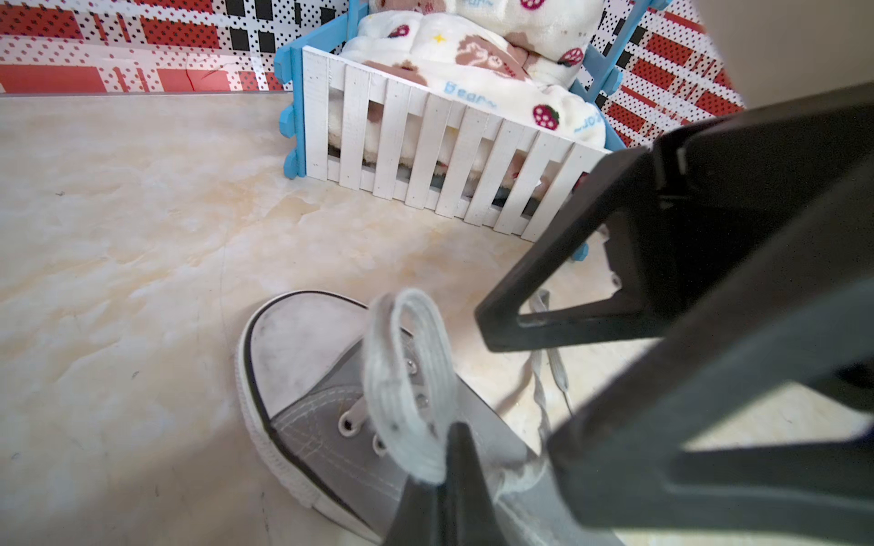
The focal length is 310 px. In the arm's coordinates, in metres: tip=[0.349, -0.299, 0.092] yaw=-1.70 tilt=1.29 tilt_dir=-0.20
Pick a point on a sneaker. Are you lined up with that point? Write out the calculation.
Sneaker: pixel (341, 442)
Where the gripper would land, going straight down: (399, 505)
Gap right in the image ~ -0.032 m
Gap up in the image ~ 0.011 m
Image right, in the arm's axes = (cos(yaw), sin(yaw)) = (cos(-1.70), sin(-1.70)) = (-0.129, -0.992)
Image up, in the arm's axes = (-sin(yaw), cos(yaw)) = (0.992, -0.129)
Move = gap right * image right + gap up * image up = -0.032 * (-0.129, -0.992) + 0.011 * (0.992, -0.129) = (0.015, 0.030) m
New position = tip + move = (0.349, -0.299) + (0.015, 0.030) = (0.364, -0.269) m
Distance to move = sqrt(0.015**2 + 0.030**2) = 0.034 m
Lined up (within 0.02 m)? 0.034 >= 0.02, so no
